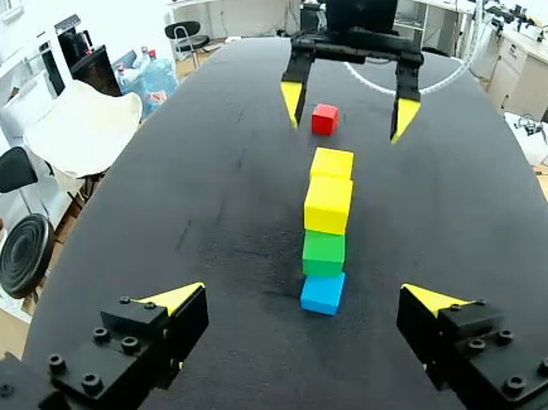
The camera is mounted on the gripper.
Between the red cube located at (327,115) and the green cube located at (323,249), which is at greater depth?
the red cube
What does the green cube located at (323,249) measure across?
2.9 cm
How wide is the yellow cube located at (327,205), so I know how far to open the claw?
2.9 cm
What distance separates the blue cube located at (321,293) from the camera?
19.6 cm
